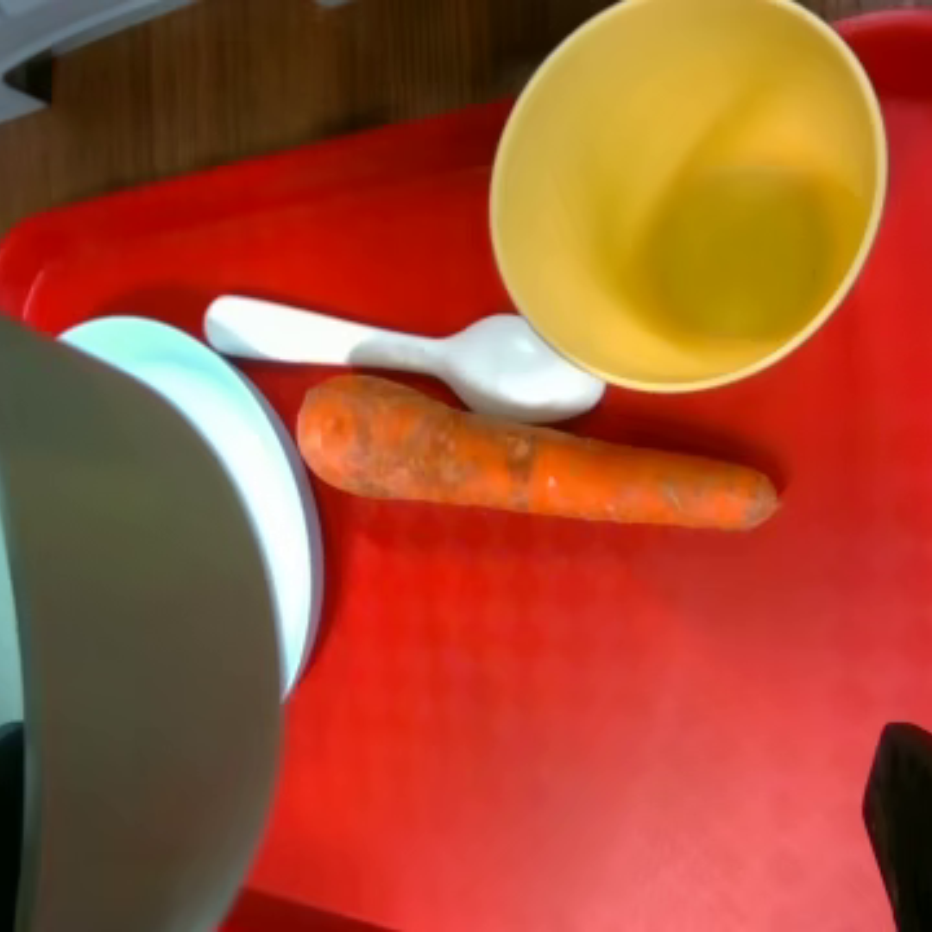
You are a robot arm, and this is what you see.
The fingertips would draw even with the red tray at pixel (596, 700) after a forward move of 0.137 m.
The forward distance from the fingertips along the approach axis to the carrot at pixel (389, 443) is 0.158 m.
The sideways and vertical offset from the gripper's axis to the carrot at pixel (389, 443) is 0.023 m left and 0.032 m down.
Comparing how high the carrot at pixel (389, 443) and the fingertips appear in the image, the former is higher.
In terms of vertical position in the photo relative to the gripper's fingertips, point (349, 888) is further down.
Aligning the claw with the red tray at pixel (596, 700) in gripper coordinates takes 0.041 m right and 0.111 m down.
